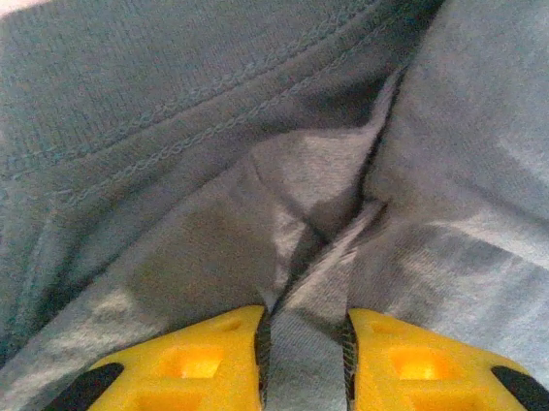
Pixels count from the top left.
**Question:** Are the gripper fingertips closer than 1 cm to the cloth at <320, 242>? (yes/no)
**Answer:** no

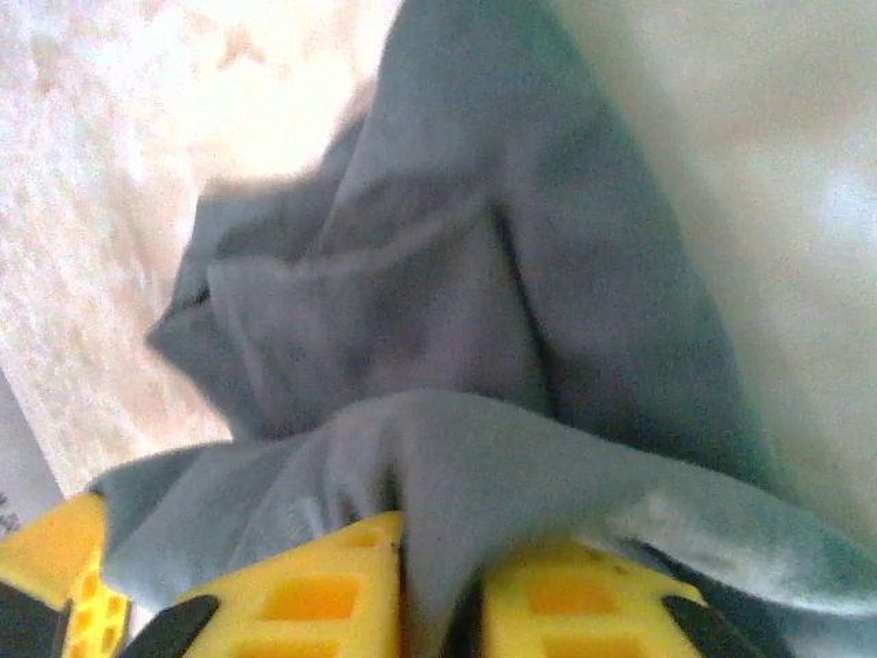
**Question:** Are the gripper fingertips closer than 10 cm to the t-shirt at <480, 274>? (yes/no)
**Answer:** yes

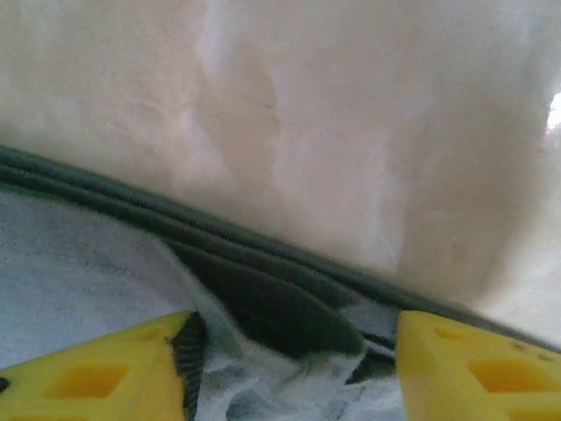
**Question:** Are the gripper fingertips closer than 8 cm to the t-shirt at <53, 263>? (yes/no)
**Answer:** yes

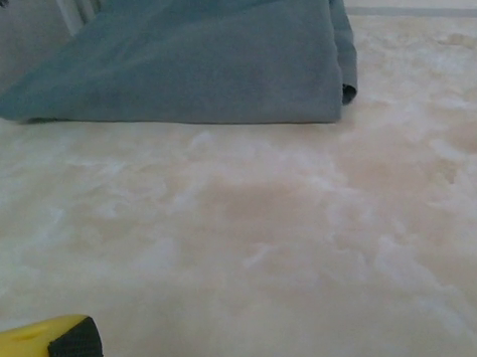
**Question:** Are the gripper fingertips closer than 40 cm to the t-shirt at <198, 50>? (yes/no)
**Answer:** yes

